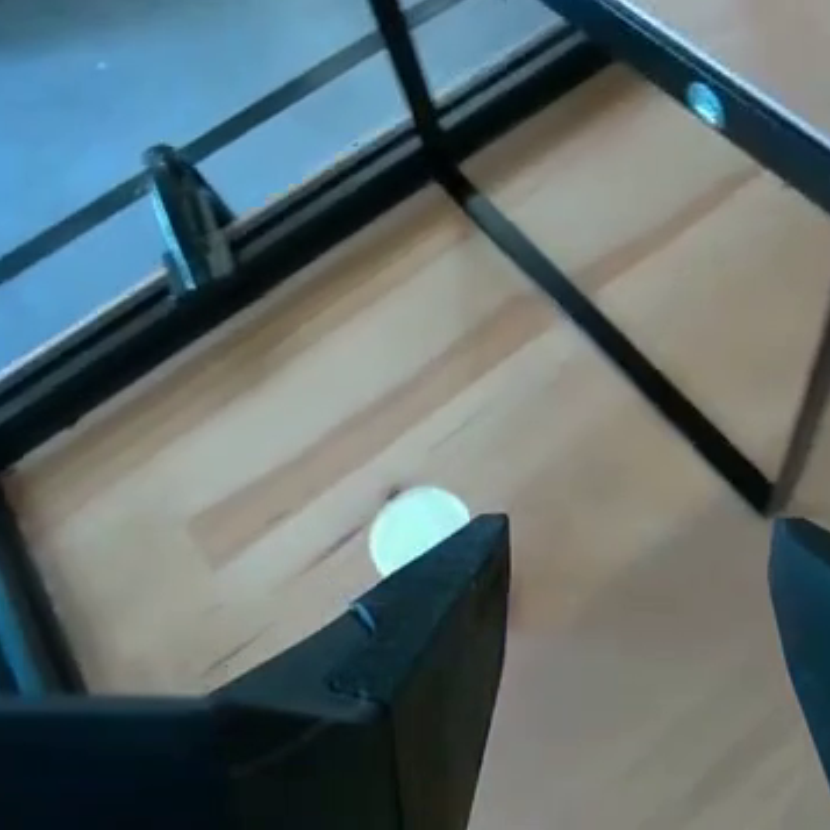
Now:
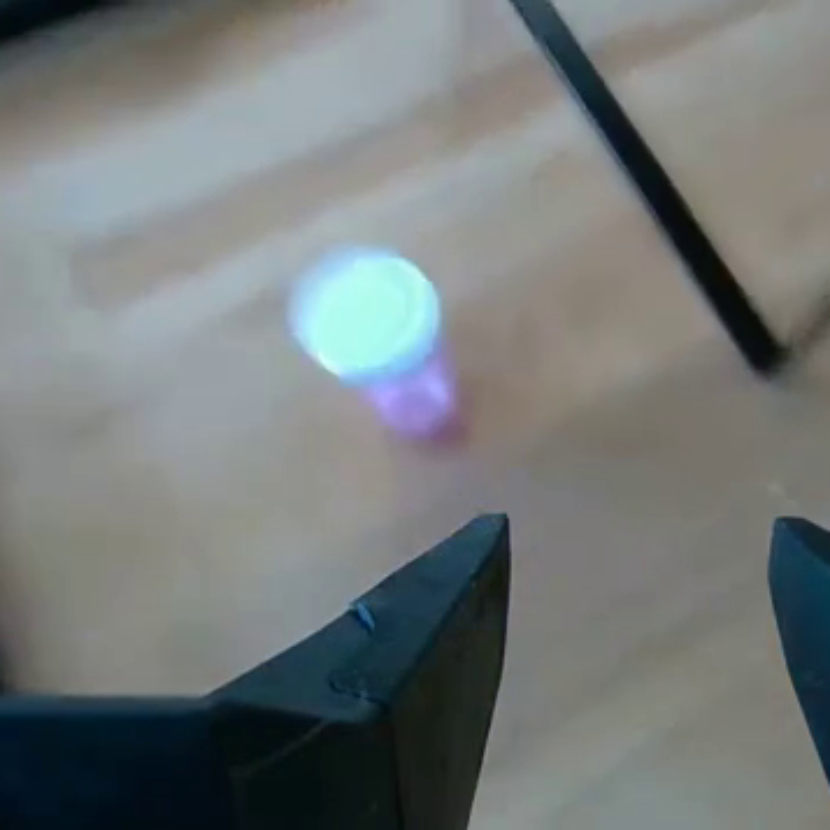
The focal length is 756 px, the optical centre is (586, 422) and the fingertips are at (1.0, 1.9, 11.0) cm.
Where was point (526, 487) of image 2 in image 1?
[576, 652]
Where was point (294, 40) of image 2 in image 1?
[339, 324]
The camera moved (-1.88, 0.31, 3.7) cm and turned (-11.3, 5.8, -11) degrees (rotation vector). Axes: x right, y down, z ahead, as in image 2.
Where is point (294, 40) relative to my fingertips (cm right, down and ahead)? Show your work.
Same point in image 1: (339, 324)
Lens distortion: small
With the camera's turn undone = (339, 324) rotated by (11.3, -5.8, 11) degrees = (276, 101)
Shift in y = 101 − 40 = 61 px
Pixels from centre = 101 − 422 = -321 px
Depth = (focal length × move down − pixels from centre × move ahead) ÷ shift = (756 × 0.31 − (-321) × 3.7) ÷ 61 = (234.36 − (-1187.7)) ÷ 61 = 1422.06 ÷ 61 = 23.3 cm
Right of the camera ≈ -9.1 cm
Down from the camera ≈ -11.9 cm
Offset = (right, down, depth) − fingertips = (-9.1, -11.9, 23.3) − (1.0, 1.9, 11.0) = (-10.1, -13.8, 12.3) cm
Between the fingers? no
